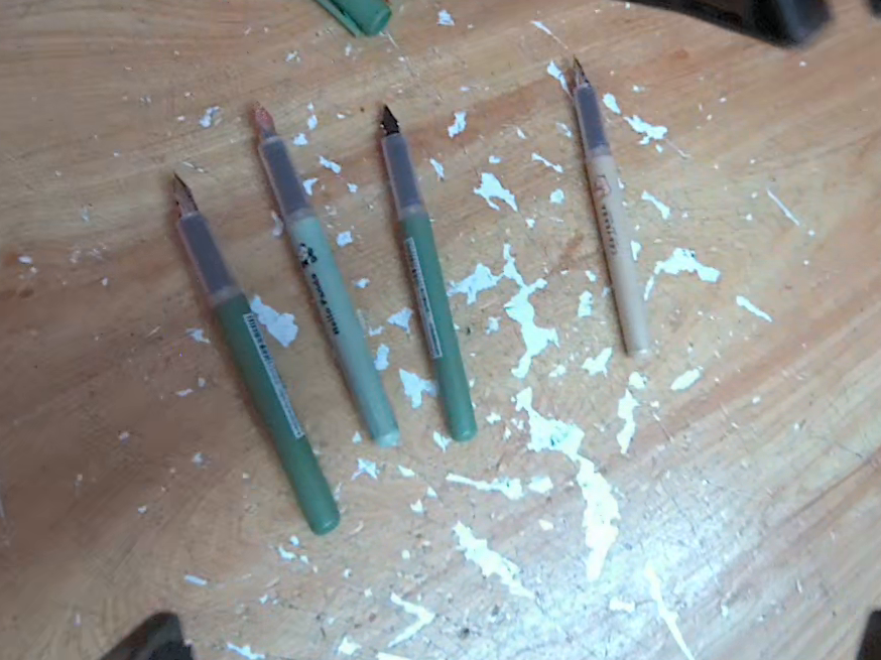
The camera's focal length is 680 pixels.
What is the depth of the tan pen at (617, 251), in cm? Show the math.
Actual span: about 11.6 cm
Opposite edges: (584, 73), (638, 356)
Span in pixels = sqrt((638 - 584)^2 + (356 - 73)^2) = 288 px
Distance from the camera = focal length * actual span / span in pixels = 680 * 11.6 / 288 = 27.4 cm
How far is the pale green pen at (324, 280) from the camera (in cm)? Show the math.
Actual span: about 12.4 cm
Opposite edges: (257, 107), (389, 446)
Span in pixels = sqrt((389 - 257)^2 + (446 - 107)^2) = 364 px
Distance from the camera = focal length * actual span / span in pixels = 680 * 12.4 / 364 = 23.2 cm
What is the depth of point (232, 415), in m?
0.228
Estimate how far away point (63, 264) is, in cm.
22.3
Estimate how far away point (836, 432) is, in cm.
30.3
